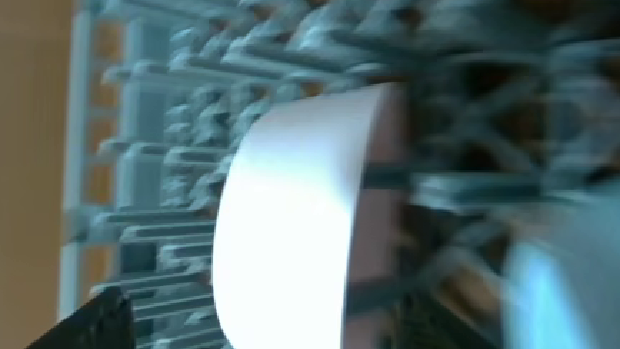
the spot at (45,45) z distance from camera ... 49 centimetres
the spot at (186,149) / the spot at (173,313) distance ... 14 centimetres
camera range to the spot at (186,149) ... 38 centimetres
